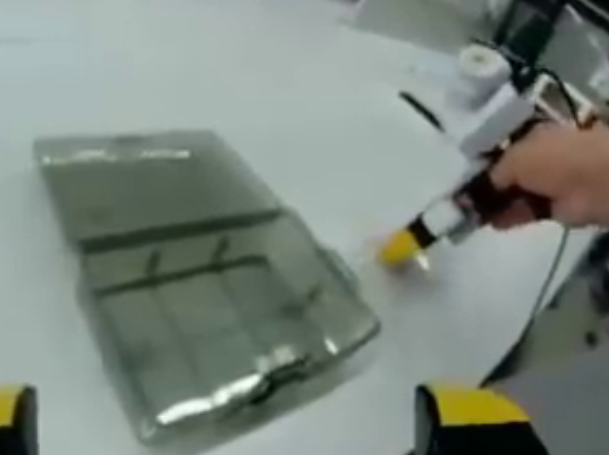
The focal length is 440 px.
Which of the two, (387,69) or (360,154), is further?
(387,69)

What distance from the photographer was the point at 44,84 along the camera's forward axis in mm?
382

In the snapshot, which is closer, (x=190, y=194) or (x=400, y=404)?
(x=400, y=404)

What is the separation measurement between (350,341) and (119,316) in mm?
153

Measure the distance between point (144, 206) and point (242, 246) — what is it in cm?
7.7

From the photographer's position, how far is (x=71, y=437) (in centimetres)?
18.8

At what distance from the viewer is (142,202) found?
0.990ft

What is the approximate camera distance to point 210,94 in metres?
0.51

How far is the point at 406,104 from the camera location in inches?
31.56

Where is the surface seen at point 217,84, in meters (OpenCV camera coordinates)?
(-0.107, -0.182, 0.533)

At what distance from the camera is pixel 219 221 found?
0.30m

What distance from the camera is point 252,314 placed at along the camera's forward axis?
0.994 ft

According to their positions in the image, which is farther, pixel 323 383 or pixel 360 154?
pixel 360 154

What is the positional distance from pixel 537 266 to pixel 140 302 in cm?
53.8

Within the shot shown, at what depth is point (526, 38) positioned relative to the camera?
1821 mm

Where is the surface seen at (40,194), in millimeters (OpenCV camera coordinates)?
(-195, -23, 286)

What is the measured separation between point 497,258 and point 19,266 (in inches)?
20.50

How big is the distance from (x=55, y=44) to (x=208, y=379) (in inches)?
17.57

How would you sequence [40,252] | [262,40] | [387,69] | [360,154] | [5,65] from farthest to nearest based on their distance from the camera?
[387,69] → [262,40] → [360,154] → [5,65] → [40,252]

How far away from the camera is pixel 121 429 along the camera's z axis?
0.674ft

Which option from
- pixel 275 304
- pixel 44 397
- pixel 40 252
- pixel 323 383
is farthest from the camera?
pixel 275 304

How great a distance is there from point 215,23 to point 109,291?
60.0 centimetres

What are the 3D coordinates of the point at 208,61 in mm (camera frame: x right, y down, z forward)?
(-128, -231, 574)
